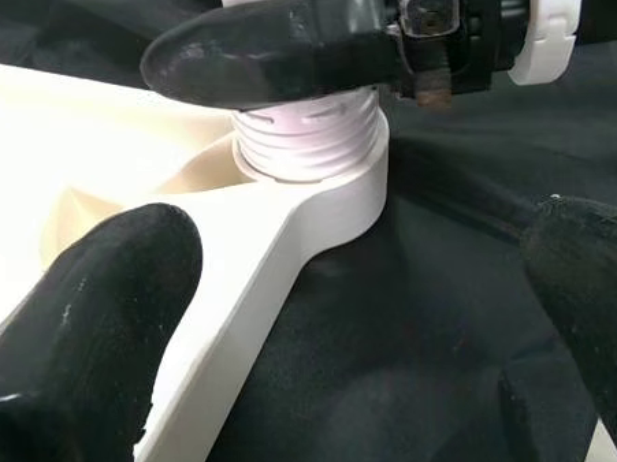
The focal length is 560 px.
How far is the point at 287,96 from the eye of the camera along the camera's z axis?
0.466ft

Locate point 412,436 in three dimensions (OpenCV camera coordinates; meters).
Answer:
(0.031, 0.061, 0.168)

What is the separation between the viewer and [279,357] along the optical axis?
19.2 centimetres

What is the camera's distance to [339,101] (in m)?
0.17

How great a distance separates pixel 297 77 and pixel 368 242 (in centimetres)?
9.9

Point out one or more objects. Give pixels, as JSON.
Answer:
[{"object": "corner socket", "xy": [334, 208]}]

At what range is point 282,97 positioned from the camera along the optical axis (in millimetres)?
142

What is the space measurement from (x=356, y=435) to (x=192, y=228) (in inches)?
3.94

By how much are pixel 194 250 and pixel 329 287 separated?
114mm

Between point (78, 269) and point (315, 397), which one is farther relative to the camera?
point (315, 397)

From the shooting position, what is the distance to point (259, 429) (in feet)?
0.58

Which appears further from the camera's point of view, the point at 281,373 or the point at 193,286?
the point at 281,373

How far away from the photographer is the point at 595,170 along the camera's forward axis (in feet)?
0.76

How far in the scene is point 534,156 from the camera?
23.7 centimetres

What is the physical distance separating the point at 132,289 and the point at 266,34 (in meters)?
0.08

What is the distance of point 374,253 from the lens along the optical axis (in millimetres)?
217

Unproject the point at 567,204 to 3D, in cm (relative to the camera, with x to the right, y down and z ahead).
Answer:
(4.2, -0.4, 8.9)

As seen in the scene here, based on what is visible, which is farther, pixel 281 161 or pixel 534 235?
pixel 281 161
